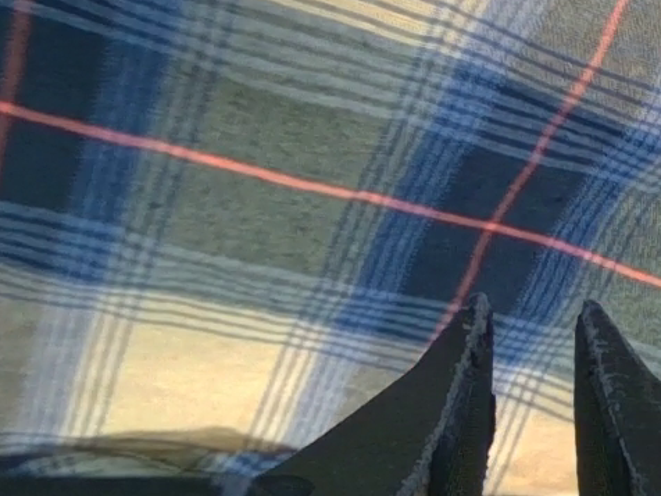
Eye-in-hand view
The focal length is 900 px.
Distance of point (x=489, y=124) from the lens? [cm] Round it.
19
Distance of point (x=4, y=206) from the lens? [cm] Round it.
20
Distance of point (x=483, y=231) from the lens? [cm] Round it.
21
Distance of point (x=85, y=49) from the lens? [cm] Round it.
18
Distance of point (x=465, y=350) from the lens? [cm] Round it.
12
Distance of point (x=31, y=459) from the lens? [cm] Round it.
25
